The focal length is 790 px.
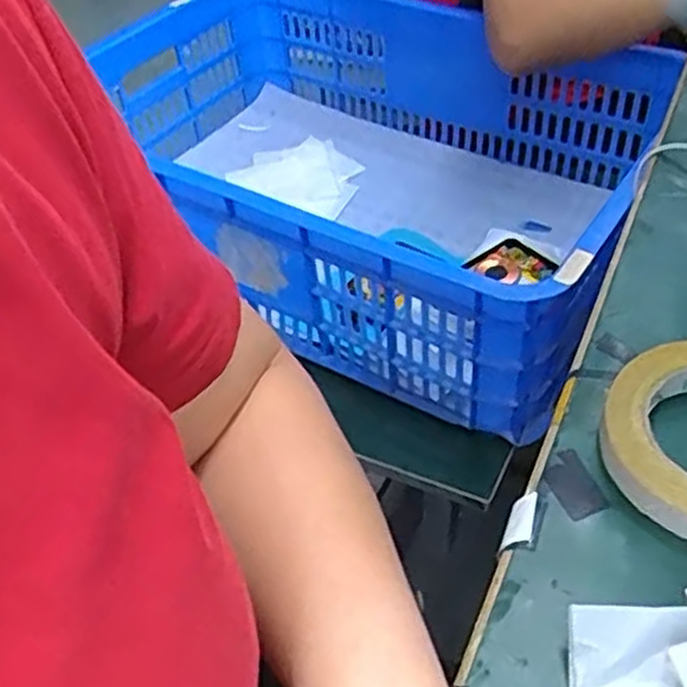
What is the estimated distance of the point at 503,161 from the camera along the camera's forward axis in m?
0.963

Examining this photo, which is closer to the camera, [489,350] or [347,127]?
[489,350]

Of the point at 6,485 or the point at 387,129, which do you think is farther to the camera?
the point at 387,129

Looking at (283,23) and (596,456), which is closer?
(596,456)

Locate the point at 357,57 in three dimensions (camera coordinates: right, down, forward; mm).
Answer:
(18, -366, 1019)

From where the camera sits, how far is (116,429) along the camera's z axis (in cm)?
21.5

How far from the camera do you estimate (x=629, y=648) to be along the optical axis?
12.21 inches

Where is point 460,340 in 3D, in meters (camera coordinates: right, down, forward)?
(0.092, -0.002, 0.620)

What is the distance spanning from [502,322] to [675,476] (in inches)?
9.08

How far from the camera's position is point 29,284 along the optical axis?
0.201 m

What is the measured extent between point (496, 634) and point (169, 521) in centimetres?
17.2

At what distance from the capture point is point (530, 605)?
346 mm

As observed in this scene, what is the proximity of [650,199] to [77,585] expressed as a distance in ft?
1.615

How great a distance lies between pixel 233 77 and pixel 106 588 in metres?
0.976

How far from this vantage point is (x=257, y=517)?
0.324 meters

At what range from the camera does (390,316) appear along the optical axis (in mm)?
651

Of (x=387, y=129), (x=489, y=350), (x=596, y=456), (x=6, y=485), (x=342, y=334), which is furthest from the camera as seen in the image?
(x=387, y=129)

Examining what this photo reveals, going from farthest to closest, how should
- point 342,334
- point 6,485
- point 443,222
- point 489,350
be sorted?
point 443,222
point 342,334
point 489,350
point 6,485

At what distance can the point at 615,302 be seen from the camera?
46.9 centimetres

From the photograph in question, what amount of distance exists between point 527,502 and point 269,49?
2.840ft

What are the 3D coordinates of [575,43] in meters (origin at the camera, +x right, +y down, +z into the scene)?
(0.250, -0.323, 0.850)

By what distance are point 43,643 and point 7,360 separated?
69 millimetres

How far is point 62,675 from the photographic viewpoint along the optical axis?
193 millimetres
